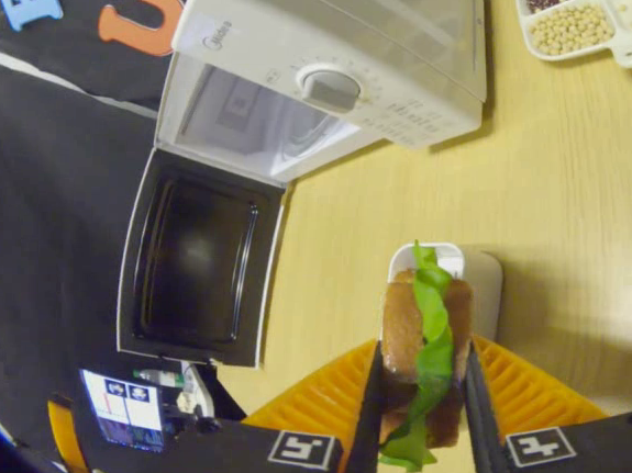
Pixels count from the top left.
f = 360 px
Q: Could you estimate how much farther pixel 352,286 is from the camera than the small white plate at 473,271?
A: 19.2 centimeters
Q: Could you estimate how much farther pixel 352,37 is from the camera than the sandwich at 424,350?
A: 6.5 centimeters
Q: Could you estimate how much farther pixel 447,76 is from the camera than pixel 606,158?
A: 5.8 centimeters
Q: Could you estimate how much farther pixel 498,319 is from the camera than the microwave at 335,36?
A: 3.8 centimeters
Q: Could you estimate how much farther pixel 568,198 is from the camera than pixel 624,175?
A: 3.5 centimeters
